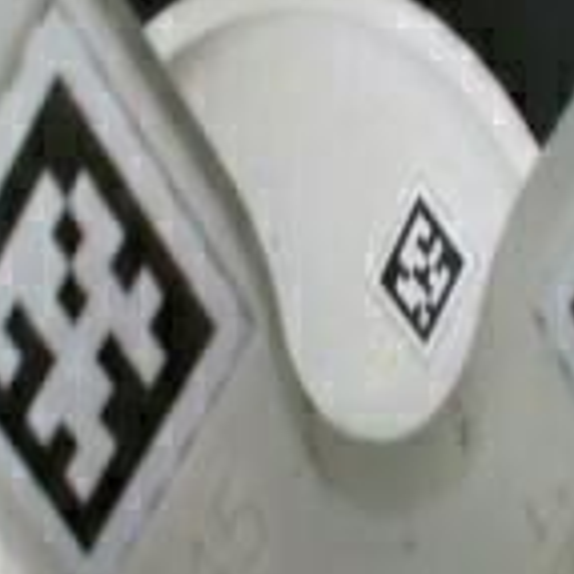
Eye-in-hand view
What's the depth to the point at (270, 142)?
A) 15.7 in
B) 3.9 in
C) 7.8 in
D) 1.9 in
C)
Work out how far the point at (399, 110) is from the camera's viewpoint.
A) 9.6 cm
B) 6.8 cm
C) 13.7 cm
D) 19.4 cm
D)
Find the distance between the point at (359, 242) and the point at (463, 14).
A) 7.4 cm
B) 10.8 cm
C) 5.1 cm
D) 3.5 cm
C)
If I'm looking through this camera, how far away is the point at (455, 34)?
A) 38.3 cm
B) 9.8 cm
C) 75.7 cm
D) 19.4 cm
D)
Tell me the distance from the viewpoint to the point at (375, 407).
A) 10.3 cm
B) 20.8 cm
B)
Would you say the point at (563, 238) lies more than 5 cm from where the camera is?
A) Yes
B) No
A)
